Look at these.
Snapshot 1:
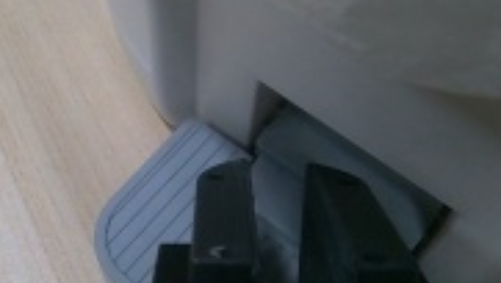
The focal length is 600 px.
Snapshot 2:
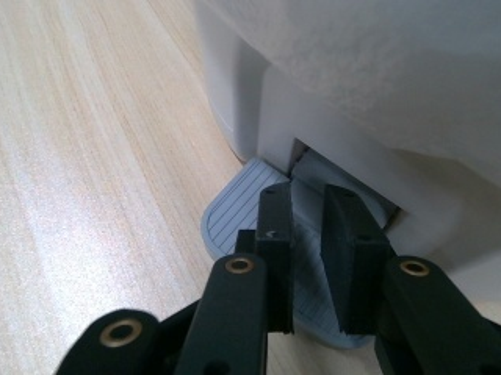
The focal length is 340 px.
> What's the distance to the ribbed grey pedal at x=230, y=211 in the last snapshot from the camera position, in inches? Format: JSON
{"value_in": 3.8}
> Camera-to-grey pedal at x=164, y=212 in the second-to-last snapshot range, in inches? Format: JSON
{"value_in": 3.8}
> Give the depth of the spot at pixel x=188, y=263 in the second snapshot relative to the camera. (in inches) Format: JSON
{"value_in": 4.7}
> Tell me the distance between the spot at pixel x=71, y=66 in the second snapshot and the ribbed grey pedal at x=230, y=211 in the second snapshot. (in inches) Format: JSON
{"value_in": 4.5}
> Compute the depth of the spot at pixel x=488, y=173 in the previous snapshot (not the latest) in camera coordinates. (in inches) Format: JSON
{"value_in": 2.8}
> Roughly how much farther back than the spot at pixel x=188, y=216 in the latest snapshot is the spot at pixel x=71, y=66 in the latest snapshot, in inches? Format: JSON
{"value_in": 1.2}
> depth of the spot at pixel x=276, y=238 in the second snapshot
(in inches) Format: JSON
{"value_in": 2.8}
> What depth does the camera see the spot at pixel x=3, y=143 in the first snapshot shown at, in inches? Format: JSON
{"value_in": 5.2}
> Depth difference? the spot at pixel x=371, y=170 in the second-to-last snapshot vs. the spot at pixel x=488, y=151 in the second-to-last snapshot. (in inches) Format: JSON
{"value_in": 1.0}
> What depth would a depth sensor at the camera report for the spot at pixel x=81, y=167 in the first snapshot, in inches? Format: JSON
{"value_in": 5.2}
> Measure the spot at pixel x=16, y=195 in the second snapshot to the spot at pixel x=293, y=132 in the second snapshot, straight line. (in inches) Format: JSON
{"value_in": 4.1}
